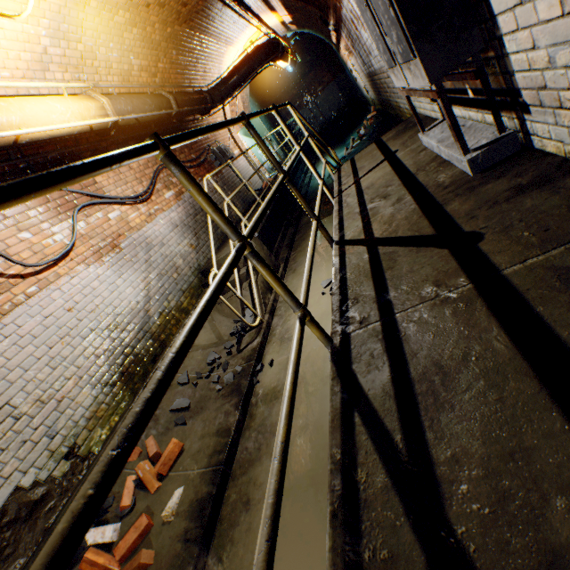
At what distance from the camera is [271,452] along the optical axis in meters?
2.56

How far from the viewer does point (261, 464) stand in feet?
8.32

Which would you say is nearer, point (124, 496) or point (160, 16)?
point (124, 496)

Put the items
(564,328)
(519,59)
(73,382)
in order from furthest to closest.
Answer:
(73,382), (519,59), (564,328)

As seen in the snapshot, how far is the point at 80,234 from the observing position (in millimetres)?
4074

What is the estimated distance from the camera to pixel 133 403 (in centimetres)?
358

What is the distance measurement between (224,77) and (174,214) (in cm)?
468

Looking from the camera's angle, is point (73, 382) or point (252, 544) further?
point (73, 382)

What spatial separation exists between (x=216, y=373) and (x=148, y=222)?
10.4ft

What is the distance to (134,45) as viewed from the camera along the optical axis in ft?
16.7

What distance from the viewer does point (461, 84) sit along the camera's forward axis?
2.16m

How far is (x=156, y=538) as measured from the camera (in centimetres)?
244

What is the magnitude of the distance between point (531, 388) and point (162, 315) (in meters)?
4.67

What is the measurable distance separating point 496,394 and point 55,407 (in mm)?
3892

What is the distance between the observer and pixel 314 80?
52.4 ft

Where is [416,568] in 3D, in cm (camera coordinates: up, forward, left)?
(-70, 71, -33)

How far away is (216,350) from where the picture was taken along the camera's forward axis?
4340 millimetres

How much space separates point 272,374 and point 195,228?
4.17 m

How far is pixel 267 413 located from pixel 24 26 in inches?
206

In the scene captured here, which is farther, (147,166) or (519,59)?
(147,166)

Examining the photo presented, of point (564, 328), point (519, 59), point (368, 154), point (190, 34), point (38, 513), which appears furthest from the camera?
point (190, 34)

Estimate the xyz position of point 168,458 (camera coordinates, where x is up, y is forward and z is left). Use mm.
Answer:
(-1794, 2951, 1204)

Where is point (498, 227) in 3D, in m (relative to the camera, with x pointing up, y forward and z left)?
(0.28, 1.40, -1.05)
